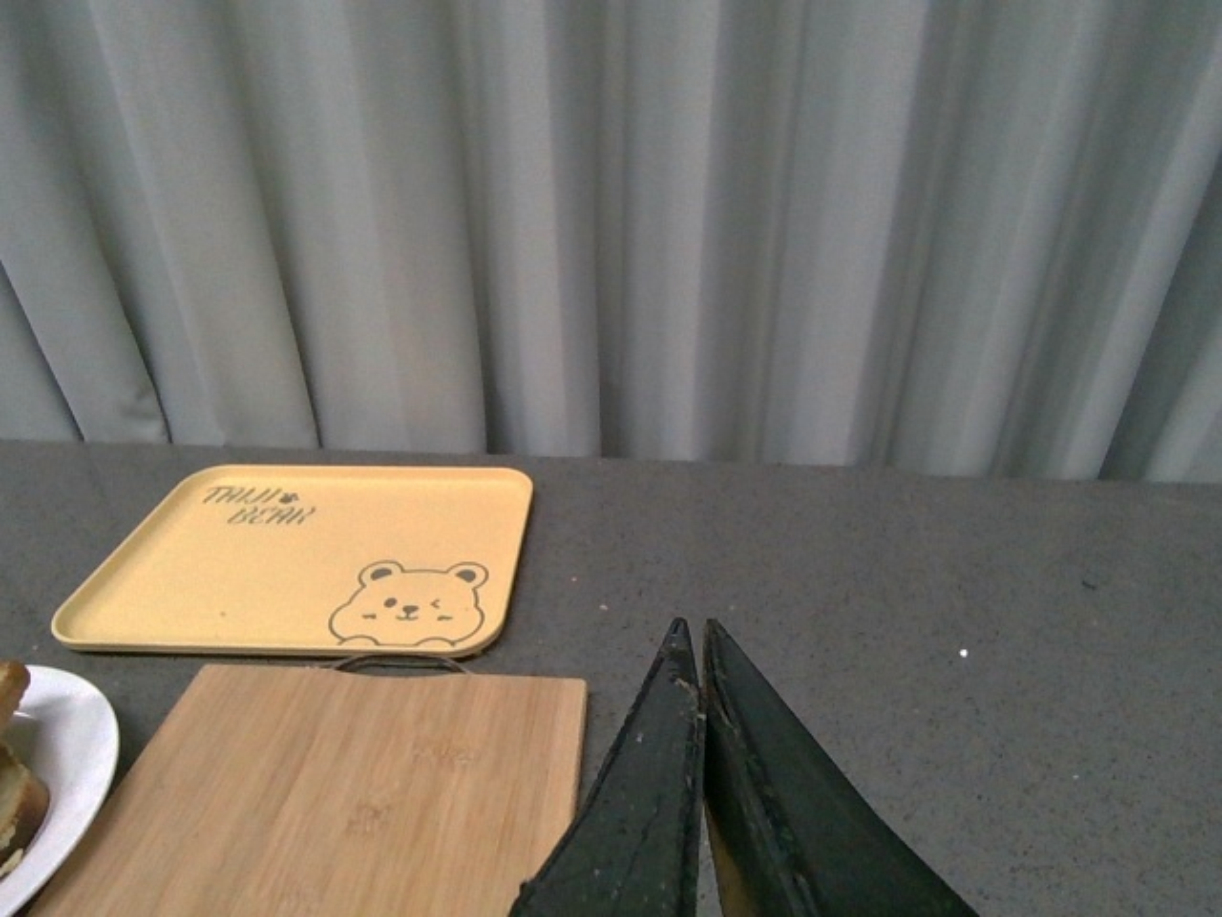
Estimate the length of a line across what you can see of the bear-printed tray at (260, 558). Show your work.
Actual size: about 30.7 cm
Edges: (108, 558), (517, 562)
Apparent size = sqrt((517 - 108)^2 + (562 - 558)^2) = 409 px
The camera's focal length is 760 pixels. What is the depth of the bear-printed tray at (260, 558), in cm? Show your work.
Depth = focal length * actual size / apparent size = 760 * 30.7 / 409 = 57.0 cm
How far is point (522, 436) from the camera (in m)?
0.727
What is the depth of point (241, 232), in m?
0.609
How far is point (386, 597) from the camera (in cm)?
53.4
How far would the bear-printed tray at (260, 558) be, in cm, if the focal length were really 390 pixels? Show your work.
Depth = focal length * actual size / apparent size = 390 * 30.7 / 409 = 29.3 cm
